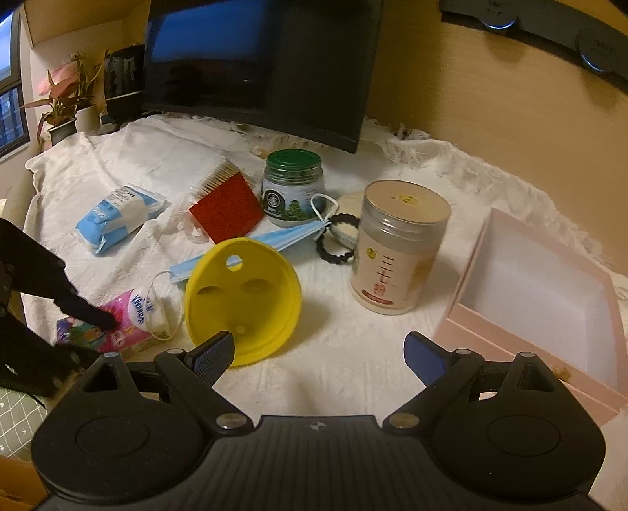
Between pixel column 208, row 261 and the dark monitor at pixel column 259, row 63, the object deeper in the scene is the dark monitor at pixel column 259, row 63.
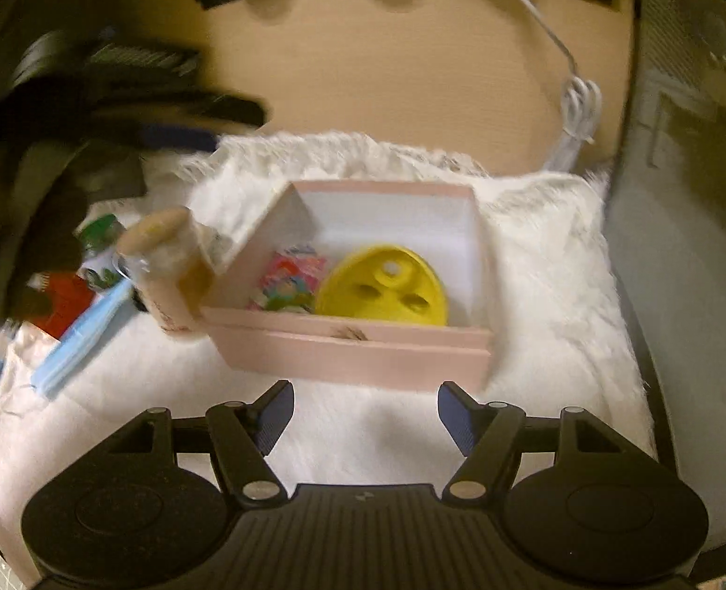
Between the light blue face mask at pixel column 79, row 340 and the pink box at pixel column 360, row 358, the object deeper in the scene is the light blue face mask.
